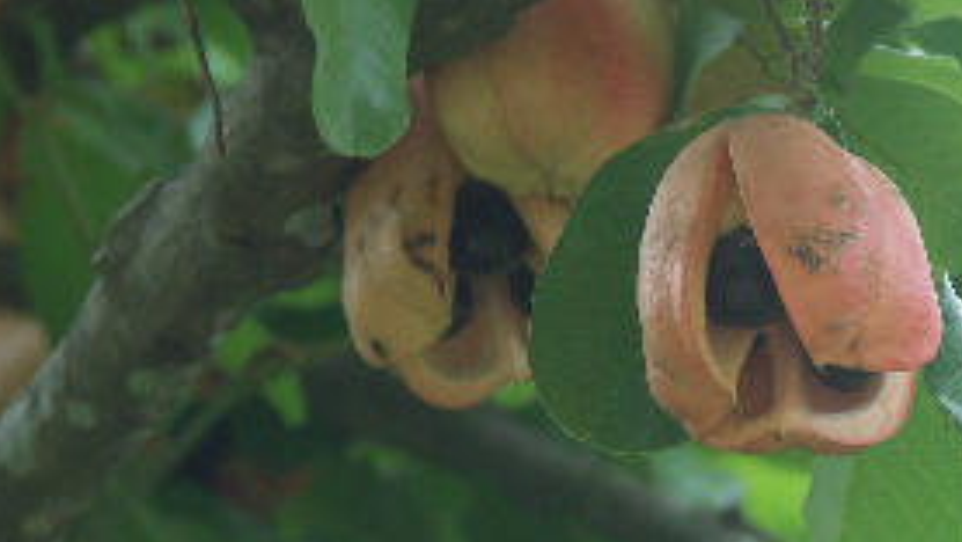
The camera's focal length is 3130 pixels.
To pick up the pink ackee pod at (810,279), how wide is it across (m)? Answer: roughly 0.065m
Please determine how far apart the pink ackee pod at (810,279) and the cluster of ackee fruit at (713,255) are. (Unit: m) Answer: roughly 0.045m
